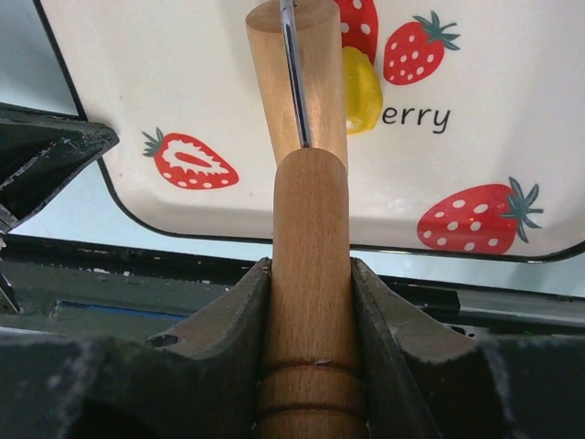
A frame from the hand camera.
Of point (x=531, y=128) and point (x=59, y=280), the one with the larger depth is point (x=59, y=280).
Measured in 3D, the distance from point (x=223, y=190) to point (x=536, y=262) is 24.0 cm.
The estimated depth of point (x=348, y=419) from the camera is 9.4 cm.
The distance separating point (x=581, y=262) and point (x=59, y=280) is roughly 47.1 cm.
